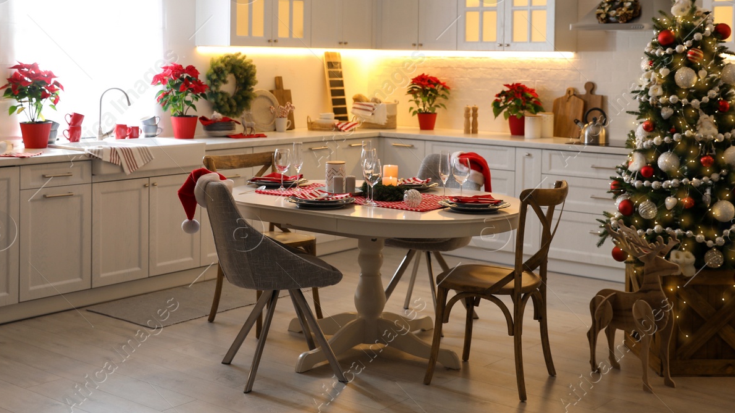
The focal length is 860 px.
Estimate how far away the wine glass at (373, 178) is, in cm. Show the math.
Edges: (373, 156), (371, 205)
Actual size ≈ 22.8 cm
Size in pixels = √((373 - 371)² + (205 - 156)²) = 49 px
Distance from the camera = focal length · actual size / size in pixels = 860 · 22.8 / 49 = 400.2 cm
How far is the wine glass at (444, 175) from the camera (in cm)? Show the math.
Edges: (444, 152), (444, 194)
Actual size ≈ 23.9 cm
Size in pixels = 194 - 152 = 42 px
Distance from the camera = focal length · actual size / size in pixels = 860 · 23.9 / 42 = 489.4 cm
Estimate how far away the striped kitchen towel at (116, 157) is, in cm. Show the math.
Edges: (86, 152), (152, 153)
Actual size ≈ 38.5 cm
Size in pixels = √((152 - 86)² + (153 - 152)²) = 66 px
Distance from the camera = focal length · actual size / size in pixels = 860 · 38.5 / 66 = 501.7 cm
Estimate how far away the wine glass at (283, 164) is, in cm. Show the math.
Edges: (282, 148), (282, 186)
Actual size ≈ 18.4 cm
Size in pixels = 186 - 148 = 38 px
Distance from the camera = focal length · actual size / size in pixels = 860 · 18.4 / 38 = 416.4 cm
